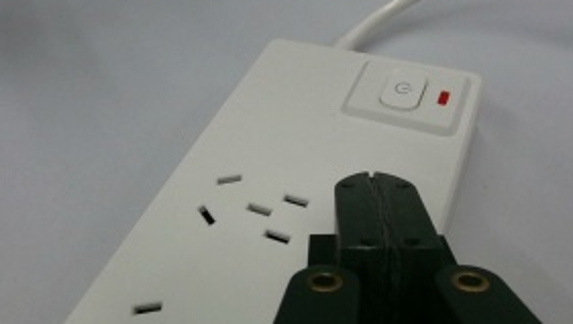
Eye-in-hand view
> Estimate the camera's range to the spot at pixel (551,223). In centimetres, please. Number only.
13.5
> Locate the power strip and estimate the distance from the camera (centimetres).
(239,243), 12.5 cm
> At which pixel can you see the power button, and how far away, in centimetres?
(398,94), 14.6 cm
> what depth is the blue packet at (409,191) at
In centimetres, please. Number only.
not in the image
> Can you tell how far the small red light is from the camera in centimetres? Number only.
14.3
